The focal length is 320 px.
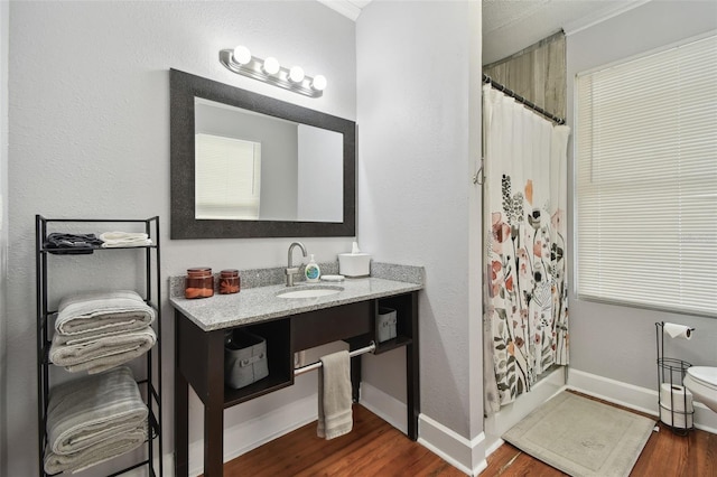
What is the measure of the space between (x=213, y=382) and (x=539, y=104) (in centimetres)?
280

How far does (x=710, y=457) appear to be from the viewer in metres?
1.54

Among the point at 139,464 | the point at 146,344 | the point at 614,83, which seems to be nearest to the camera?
the point at 146,344

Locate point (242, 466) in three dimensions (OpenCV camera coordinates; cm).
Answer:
(-57, 112, 155)

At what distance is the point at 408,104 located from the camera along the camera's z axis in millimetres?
1783

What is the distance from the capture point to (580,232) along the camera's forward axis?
2273 millimetres

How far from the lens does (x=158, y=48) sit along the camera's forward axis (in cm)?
143

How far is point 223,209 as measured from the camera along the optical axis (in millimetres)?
1610

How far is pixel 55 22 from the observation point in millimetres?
1212

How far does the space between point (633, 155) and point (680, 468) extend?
5.71 feet

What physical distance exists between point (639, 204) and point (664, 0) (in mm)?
1238

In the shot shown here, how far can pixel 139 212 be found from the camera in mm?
1374

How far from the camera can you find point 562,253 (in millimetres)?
2262

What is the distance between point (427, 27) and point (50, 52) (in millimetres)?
1654

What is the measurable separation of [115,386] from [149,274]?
0.43 m

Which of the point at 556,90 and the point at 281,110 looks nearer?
the point at 281,110

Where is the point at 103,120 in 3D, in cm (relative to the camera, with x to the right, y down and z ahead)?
(-105, -49, 130)

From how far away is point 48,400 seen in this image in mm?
1142

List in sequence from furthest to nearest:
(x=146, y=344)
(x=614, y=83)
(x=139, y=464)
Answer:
(x=614, y=83) > (x=139, y=464) > (x=146, y=344)

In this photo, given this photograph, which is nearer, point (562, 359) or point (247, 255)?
point (247, 255)

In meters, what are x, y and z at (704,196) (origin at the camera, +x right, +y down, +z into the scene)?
(1.98, -0.24, 1.80)

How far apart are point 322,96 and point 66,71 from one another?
3.94 ft
